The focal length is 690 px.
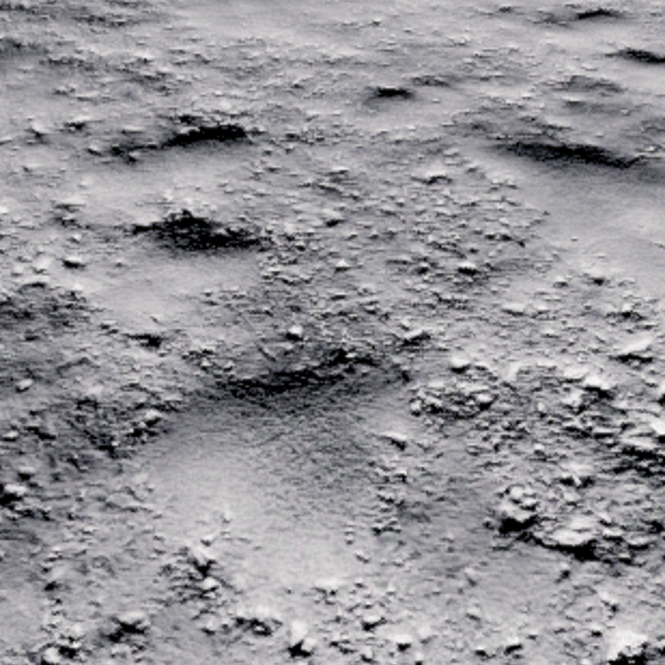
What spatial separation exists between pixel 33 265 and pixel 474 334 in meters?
2.14

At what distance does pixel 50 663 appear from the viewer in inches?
83.1

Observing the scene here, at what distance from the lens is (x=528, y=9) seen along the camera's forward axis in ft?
20.3

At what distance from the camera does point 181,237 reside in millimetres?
3564

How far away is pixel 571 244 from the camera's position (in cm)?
355

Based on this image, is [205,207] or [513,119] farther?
[513,119]

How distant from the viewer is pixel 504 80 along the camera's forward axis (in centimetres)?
497

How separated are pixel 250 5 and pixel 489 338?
4.56 m

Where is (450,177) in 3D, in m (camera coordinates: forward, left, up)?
(4.00, -0.71, 0.93)

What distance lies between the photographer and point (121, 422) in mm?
2729

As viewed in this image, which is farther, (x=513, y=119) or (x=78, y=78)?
(x=78, y=78)

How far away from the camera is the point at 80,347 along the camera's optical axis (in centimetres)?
301

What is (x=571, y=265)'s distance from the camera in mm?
3417

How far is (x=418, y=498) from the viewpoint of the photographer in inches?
97.2

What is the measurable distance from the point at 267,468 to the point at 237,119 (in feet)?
8.89

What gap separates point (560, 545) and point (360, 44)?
4.42m

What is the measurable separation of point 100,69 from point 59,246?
2.13 metres

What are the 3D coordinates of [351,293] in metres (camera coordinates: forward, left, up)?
(3.27, -0.10, 0.20)

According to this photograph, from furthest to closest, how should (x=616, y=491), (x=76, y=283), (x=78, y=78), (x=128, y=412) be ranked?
(x=78, y=78), (x=76, y=283), (x=128, y=412), (x=616, y=491)

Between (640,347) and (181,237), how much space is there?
2.27 m

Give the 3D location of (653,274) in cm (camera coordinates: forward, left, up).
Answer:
(335, -159, 30)

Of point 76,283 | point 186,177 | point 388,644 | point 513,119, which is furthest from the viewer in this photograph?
point 513,119

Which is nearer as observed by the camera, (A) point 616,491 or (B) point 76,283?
(A) point 616,491
